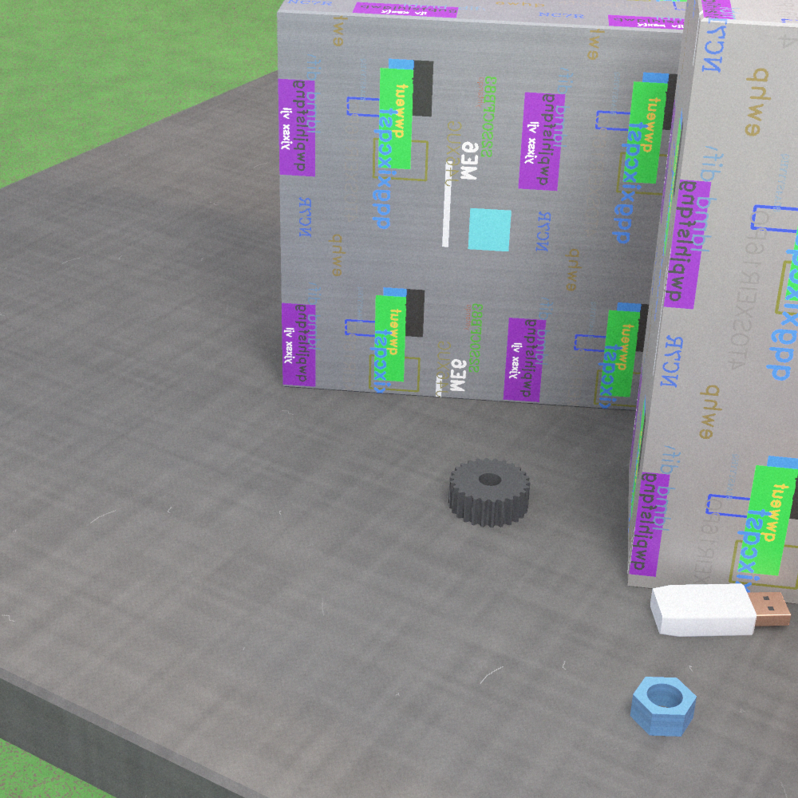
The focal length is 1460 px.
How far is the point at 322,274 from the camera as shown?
56.7cm

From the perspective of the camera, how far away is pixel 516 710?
431 millimetres

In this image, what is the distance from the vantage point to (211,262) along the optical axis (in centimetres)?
69.6

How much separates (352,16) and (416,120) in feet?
0.143

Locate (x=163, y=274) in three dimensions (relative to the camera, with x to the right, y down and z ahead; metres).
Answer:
(-0.110, -0.058, 0.683)

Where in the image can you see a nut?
(665,697)

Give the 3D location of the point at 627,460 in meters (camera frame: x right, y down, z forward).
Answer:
(0.086, 0.023, 0.553)

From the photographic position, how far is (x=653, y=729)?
422mm

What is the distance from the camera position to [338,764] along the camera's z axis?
16.14 inches

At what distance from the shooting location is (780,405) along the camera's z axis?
44.3 cm

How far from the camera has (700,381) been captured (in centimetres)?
44.3

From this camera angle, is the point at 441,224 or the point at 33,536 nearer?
the point at 33,536

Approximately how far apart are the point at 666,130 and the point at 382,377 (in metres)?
0.148

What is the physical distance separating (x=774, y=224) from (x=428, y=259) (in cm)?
17.3

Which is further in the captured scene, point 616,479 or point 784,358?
point 616,479

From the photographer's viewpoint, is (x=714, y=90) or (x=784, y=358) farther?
(x=784, y=358)

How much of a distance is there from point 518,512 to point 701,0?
0.189m

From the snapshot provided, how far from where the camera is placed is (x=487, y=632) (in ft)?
1.516
